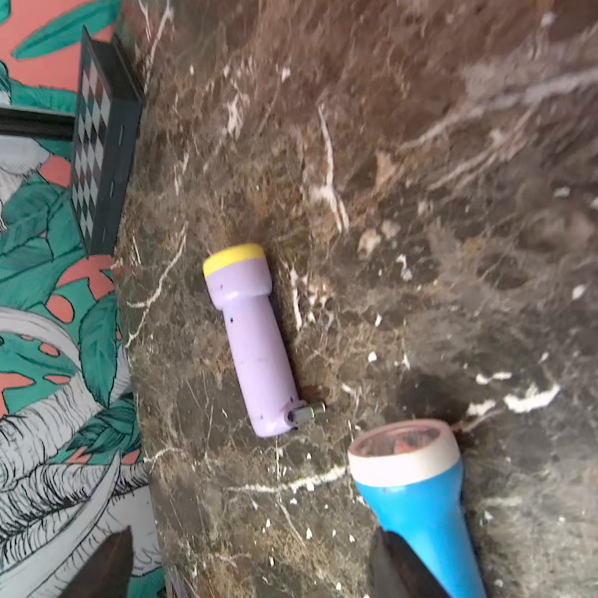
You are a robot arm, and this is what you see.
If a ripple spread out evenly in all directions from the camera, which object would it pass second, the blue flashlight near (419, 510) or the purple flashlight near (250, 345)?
The purple flashlight
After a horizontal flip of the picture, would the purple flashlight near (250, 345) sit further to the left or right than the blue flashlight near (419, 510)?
Right
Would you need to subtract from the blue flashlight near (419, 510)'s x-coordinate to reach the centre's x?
Yes
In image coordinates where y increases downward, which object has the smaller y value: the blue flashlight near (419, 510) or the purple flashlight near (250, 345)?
The purple flashlight
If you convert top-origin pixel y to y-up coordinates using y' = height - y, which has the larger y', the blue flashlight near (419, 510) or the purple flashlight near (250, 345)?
The purple flashlight
